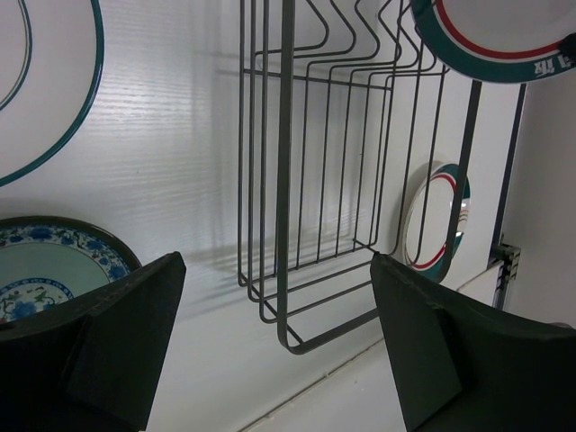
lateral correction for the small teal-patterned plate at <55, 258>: left by 6.2 inches
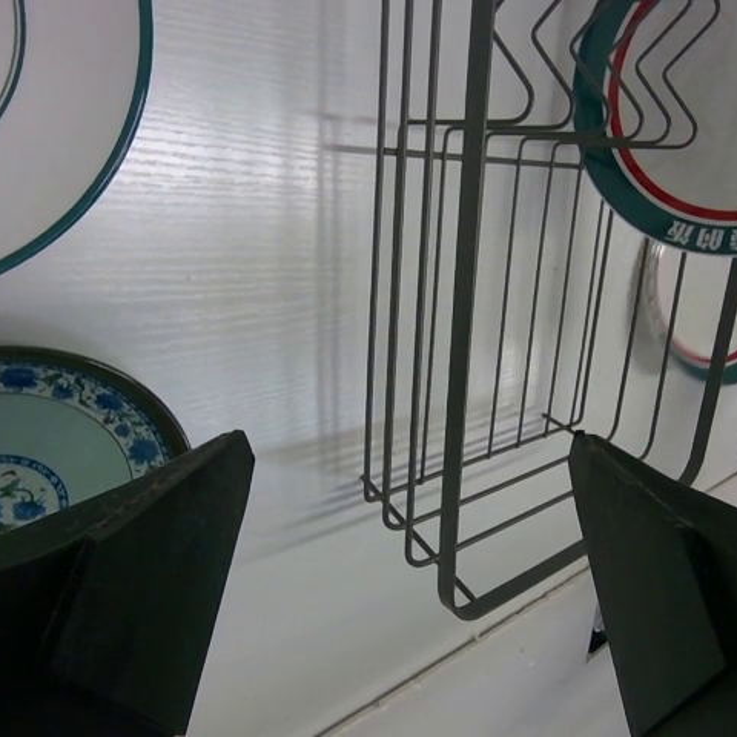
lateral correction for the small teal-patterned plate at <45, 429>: left by 5.9 inches
